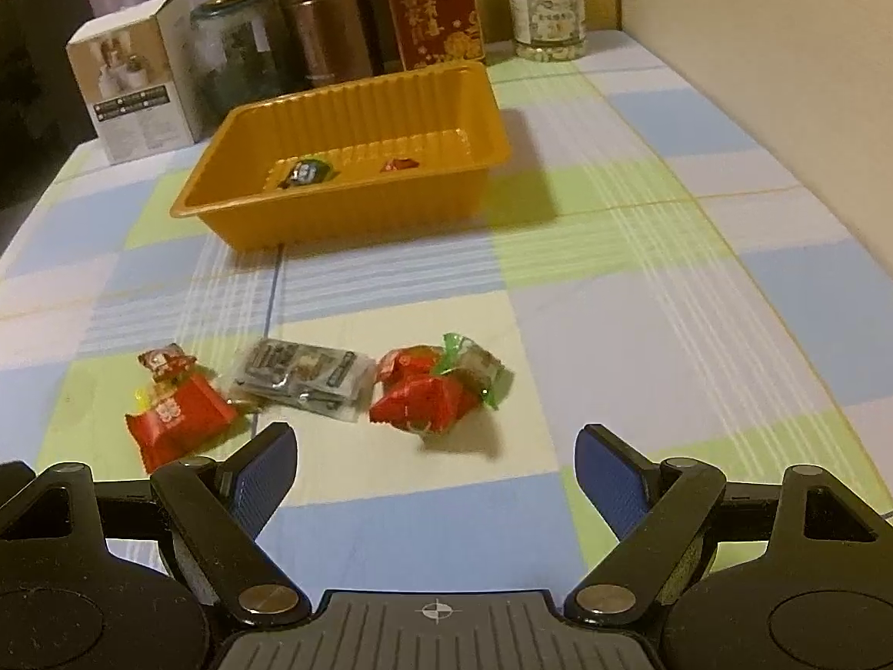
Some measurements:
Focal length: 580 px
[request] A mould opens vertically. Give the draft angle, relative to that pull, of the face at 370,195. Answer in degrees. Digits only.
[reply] 23
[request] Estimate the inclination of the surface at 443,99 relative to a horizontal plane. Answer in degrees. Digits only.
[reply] 77
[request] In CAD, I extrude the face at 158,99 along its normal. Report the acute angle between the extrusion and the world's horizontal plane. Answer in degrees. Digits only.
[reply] 0
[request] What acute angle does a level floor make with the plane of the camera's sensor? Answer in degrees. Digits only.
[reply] 44
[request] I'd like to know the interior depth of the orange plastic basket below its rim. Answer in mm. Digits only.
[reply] 61
